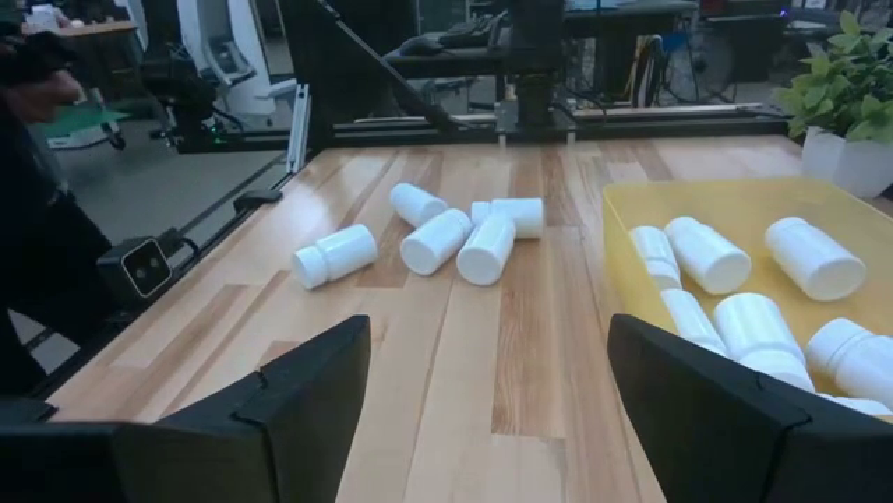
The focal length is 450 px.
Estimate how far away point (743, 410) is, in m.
0.06
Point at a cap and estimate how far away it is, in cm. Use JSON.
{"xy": [311, 267], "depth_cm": 39.6}
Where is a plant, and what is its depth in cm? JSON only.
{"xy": [839, 98], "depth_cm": 44.6}
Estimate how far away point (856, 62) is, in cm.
44.1
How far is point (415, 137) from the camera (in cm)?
75.5
